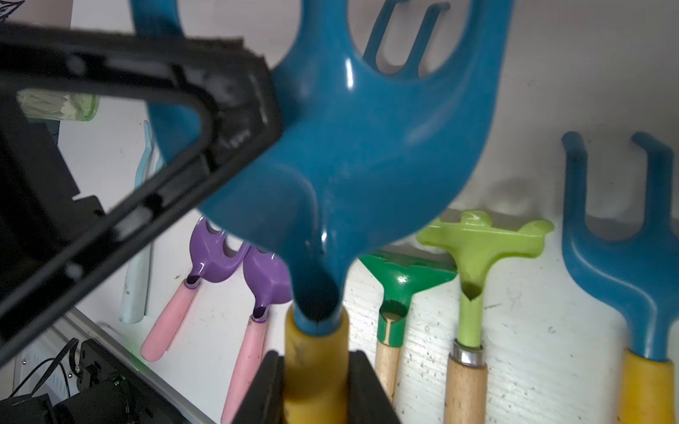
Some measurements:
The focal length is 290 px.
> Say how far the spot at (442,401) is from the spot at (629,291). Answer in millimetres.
128 millimetres
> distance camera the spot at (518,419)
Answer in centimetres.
20.6 centimetres
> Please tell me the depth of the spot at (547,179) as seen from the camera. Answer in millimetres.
196 millimetres
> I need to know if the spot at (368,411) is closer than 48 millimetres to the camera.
no
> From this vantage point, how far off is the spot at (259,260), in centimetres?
26.6 centimetres
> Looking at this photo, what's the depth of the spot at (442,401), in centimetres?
22.3 centimetres
